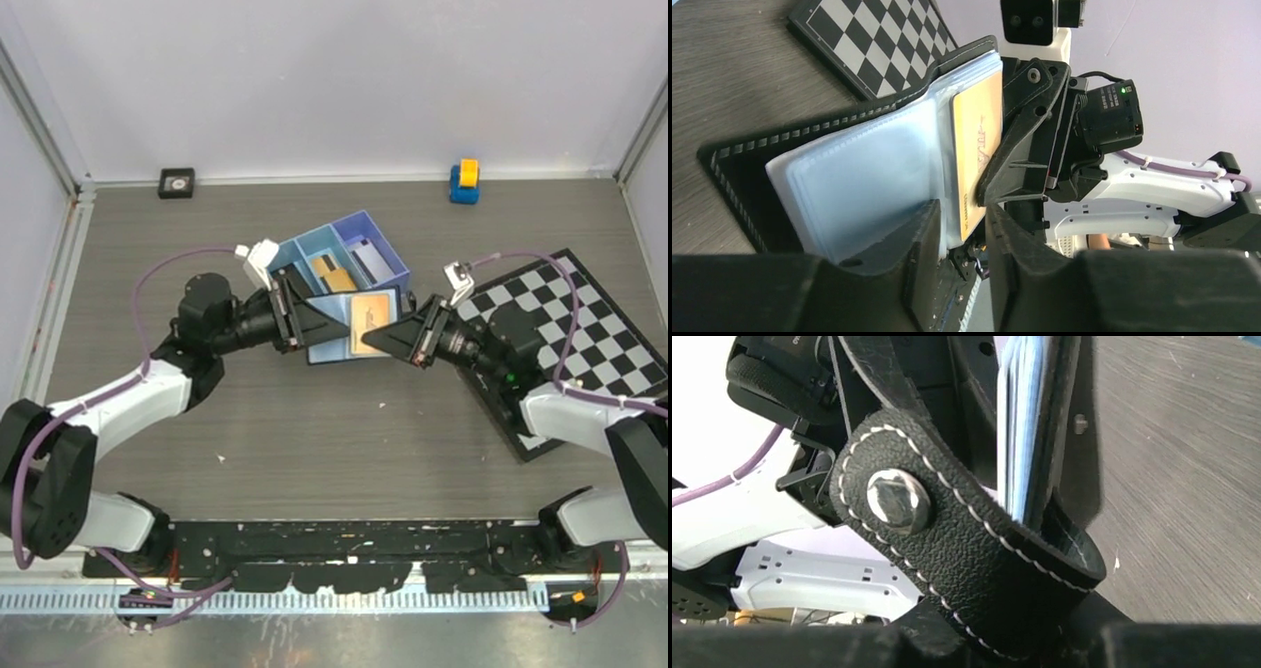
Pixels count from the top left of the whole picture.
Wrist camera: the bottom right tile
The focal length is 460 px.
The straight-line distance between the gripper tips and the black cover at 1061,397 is 67 mm.
